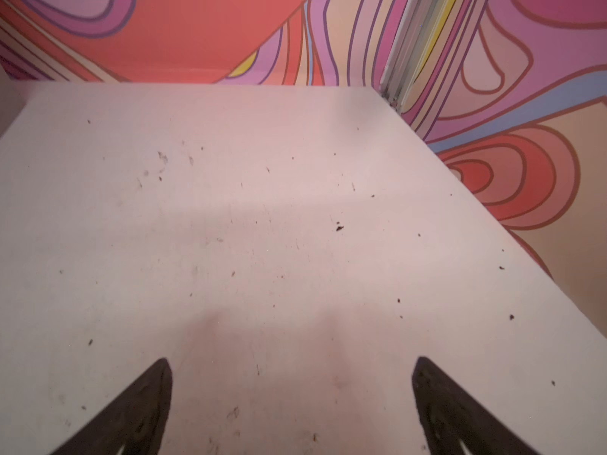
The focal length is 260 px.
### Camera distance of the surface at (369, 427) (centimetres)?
About 13.2 centimetres

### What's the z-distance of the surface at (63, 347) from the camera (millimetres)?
About 129 millimetres

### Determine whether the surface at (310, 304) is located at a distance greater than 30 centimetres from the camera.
No

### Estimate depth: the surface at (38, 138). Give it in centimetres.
About 22.6 centimetres

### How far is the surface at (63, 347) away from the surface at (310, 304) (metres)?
About 0.140 metres

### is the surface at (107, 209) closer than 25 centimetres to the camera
Yes

